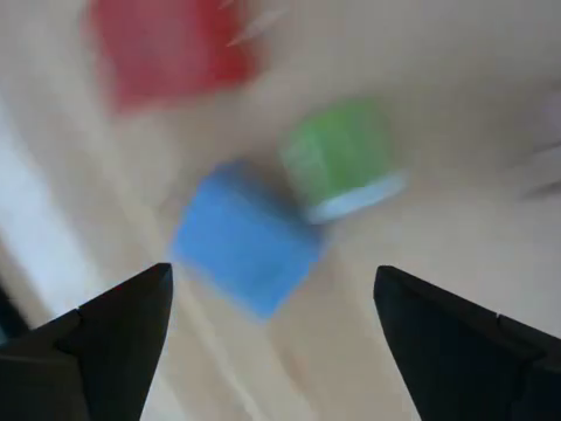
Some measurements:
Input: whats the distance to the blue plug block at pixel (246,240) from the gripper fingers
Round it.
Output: About 0.05 m straight-line.
